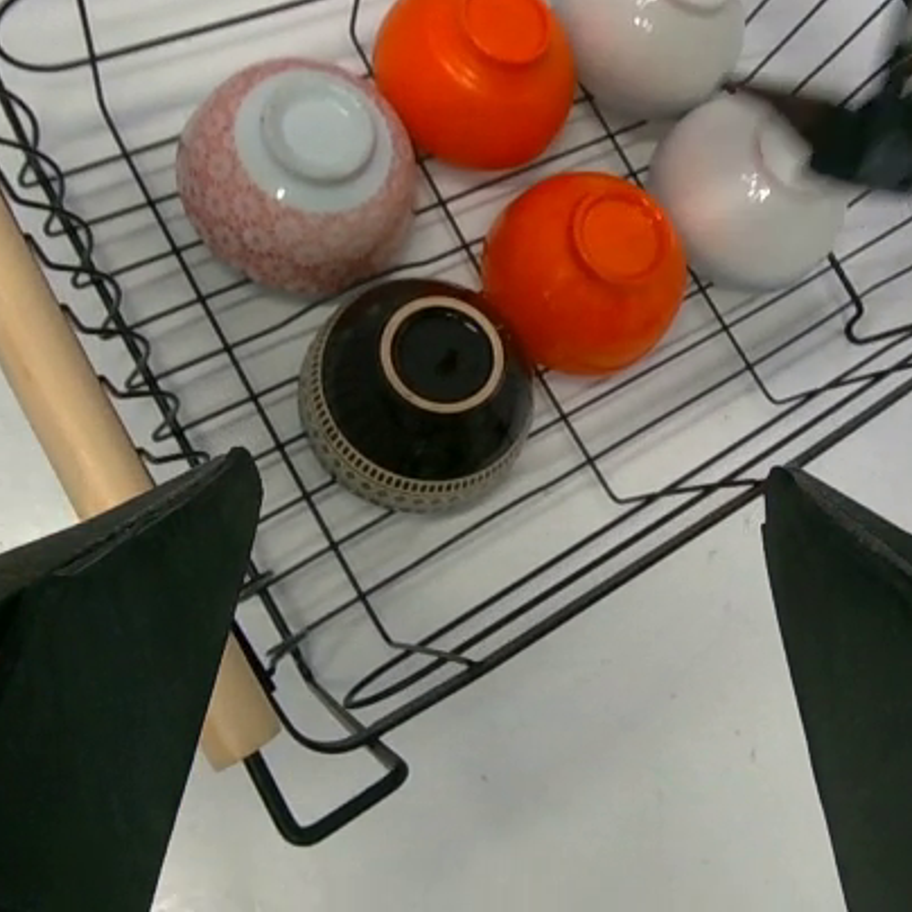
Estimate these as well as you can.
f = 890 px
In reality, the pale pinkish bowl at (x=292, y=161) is 10.8 cm wide.
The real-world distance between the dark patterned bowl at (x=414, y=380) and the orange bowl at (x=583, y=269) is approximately 10.4 cm.
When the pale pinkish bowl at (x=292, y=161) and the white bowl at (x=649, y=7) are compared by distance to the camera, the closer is the pale pinkish bowl.
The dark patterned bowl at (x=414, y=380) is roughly 10.3 cm across.
